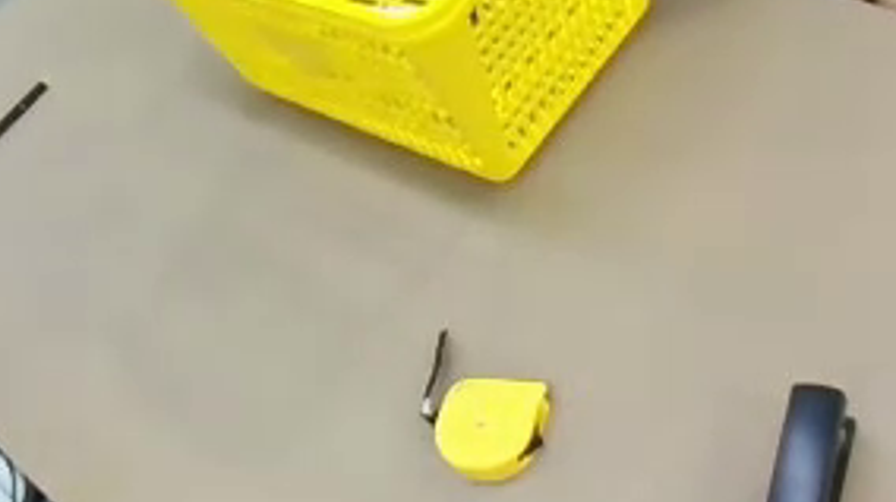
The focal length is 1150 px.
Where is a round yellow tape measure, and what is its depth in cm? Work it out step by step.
Pixel: (487, 424)
Edges: (452, 466), (496, 379)
Size in the image = sqrt((496 - 452)**2 + (466 - 379)**2) = 97 px
True size ~ 5.7 cm
Distance from the camera = focal length * true size / size in the image = 1150 * 5.7 / 97 = 67.6 cm
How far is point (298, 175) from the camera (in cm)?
85.8
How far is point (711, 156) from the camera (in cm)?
72.0
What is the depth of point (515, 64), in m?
0.697
